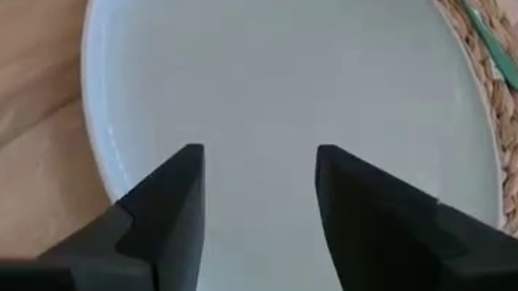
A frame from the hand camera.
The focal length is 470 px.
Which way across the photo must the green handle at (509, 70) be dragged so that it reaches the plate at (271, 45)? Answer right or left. Left
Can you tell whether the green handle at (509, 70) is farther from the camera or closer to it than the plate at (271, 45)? Farther
